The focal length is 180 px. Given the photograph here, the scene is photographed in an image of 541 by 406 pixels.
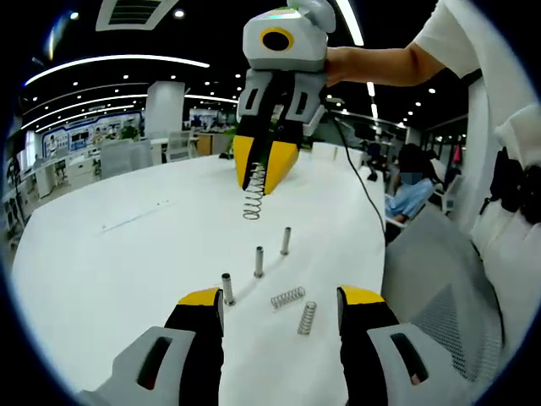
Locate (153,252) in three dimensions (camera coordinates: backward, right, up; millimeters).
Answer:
(-290, -250, -94)

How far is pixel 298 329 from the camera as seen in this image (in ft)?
0.654

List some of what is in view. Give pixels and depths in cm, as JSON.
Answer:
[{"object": "pins", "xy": [259, 262], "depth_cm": 27.4}]

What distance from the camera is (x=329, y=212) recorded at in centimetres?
55.3

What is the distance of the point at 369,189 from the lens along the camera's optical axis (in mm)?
886

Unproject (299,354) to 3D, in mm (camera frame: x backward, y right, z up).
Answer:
(-164, 27, -184)

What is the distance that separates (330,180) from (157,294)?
2.960 feet

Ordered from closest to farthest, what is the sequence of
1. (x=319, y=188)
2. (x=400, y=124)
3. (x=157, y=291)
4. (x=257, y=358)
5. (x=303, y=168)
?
1. (x=257, y=358)
2. (x=157, y=291)
3. (x=319, y=188)
4. (x=303, y=168)
5. (x=400, y=124)

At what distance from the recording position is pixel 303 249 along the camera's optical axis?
37.2cm

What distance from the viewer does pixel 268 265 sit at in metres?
0.318

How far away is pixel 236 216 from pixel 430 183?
1.102 m

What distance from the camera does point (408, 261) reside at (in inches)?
11.32

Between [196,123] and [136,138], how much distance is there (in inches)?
144.71

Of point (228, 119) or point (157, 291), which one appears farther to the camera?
point (228, 119)

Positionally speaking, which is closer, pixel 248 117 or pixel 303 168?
pixel 248 117

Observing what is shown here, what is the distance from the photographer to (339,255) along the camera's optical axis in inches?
14.14

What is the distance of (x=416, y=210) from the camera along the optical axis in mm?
861

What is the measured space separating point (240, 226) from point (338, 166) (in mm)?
1221
